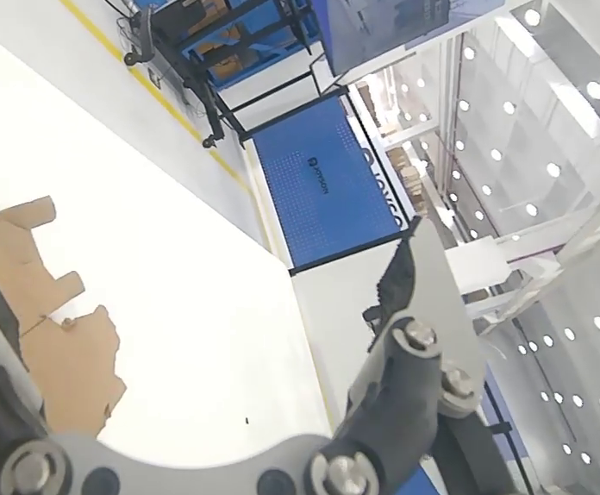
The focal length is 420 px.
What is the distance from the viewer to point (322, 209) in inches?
151.53

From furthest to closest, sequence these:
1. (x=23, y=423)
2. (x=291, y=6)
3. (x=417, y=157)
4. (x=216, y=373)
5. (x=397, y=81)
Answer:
1. (x=417, y=157)
2. (x=397, y=81)
3. (x=291, y=6)
4. (x=216, y=373)
5. (x=23, y=423)

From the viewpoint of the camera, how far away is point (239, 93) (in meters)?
3.608

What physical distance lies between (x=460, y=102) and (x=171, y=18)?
5178 mm

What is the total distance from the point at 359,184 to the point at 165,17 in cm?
219.5

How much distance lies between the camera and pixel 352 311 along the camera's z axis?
3.600 m

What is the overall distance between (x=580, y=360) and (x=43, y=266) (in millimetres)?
8629

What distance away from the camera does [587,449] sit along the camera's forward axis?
295.09 inches

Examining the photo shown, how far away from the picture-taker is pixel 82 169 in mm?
347

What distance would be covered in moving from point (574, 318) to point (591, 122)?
351.8cm

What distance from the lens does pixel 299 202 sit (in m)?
3.932

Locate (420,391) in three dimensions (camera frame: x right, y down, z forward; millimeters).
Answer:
(21, 25, 83)

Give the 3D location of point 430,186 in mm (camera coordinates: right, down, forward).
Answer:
(1850, -892, 6497)

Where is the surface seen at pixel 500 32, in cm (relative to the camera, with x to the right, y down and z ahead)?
(234.0, -250.9, 514.8)

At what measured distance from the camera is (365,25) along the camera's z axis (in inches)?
104.26

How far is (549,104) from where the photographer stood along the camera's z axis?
17.009 feet

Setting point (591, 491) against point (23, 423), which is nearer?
point (23, 423)

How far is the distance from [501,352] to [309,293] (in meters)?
5.292

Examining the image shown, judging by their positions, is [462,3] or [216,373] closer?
[216,373]

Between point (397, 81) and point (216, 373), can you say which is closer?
point (216, 373)

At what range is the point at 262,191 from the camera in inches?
160.33

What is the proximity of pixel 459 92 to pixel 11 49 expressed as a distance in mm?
6212

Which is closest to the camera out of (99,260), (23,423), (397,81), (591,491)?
(23,423)
